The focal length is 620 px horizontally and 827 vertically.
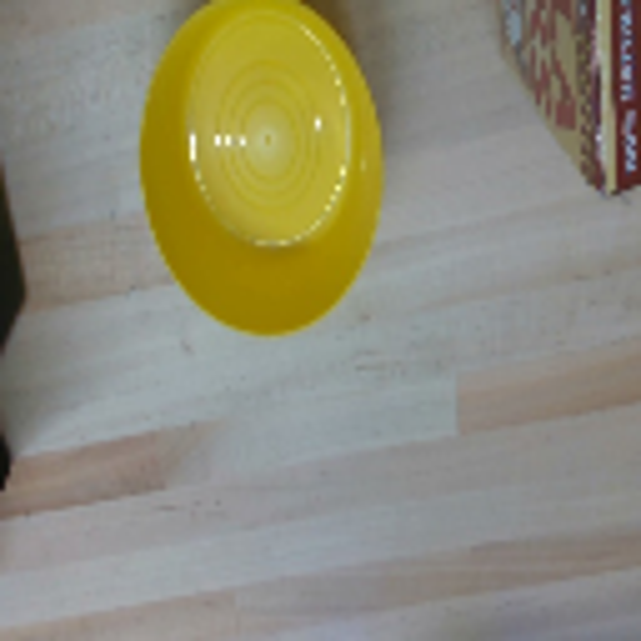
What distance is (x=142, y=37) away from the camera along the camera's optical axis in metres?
0.40

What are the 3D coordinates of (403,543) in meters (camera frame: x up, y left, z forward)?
(-0.143, -0.070, 0.529)

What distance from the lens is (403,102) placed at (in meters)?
0.41

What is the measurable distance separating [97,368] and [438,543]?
0.30 meters

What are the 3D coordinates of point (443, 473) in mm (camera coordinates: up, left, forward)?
(-94, -99, 505)

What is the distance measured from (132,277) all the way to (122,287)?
0.01m

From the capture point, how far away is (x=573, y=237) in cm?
44.1

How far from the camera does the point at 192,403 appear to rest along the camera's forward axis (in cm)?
48.6

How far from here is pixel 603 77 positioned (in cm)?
26.0

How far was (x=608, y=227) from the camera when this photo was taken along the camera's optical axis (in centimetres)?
44.0

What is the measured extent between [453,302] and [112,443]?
281mm

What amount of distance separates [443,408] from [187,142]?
0.797ft

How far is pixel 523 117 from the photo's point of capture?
0.41m

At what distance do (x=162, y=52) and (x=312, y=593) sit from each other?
1.168 feet

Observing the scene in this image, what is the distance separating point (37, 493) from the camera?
0.52 metres

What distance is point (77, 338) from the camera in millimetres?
470

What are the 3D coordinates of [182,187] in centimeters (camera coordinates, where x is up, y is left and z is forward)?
(6.7, 9.5, 42.5)

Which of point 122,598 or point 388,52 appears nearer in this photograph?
point 388,52

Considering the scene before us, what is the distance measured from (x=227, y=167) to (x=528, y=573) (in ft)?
1.18
